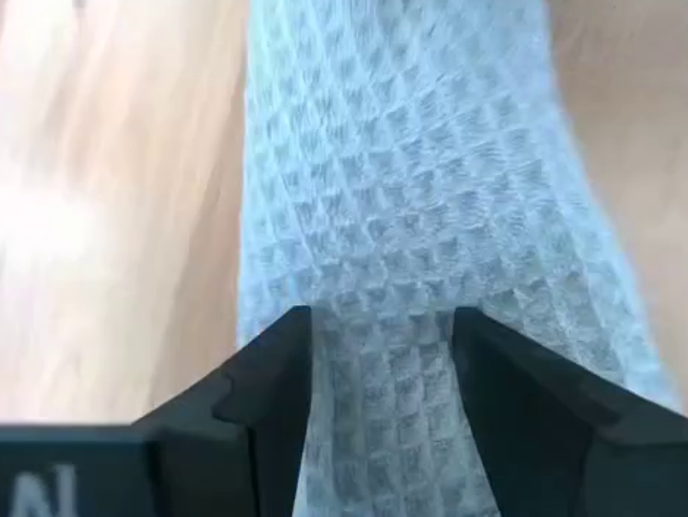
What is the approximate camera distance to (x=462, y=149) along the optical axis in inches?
4.68

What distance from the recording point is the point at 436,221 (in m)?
0.118

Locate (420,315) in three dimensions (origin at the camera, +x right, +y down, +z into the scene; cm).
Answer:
(1.8, 1.4, 11.6)

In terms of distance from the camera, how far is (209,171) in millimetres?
146

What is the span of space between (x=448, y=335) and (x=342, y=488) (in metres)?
0.044

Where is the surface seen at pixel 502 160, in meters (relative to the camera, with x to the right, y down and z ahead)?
(0.039, -0.024, 0.118)

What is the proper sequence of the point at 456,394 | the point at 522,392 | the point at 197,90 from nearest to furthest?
the point at 522,392 → the point at 456,394 → the point at 197,90

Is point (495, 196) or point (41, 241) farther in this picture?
point (41, 241)

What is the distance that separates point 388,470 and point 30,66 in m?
0.172

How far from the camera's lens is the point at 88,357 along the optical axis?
0.148 meters

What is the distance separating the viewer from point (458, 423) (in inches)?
4.36

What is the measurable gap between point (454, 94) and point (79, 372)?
0.451 feet

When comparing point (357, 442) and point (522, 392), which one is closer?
point (522, 392)

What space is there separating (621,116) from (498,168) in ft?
0.138

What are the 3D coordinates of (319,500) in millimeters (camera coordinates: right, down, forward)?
(-6, 58, 115)

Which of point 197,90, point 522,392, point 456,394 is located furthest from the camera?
point 197,90

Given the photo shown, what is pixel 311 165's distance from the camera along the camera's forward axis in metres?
0.125

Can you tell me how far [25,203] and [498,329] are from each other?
15.3cm

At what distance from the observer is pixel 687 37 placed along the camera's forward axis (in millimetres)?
130

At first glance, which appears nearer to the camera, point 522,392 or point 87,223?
point 522,392

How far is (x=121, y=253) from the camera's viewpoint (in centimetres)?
14.9

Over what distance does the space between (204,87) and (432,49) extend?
0.072m

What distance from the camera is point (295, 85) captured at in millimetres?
128
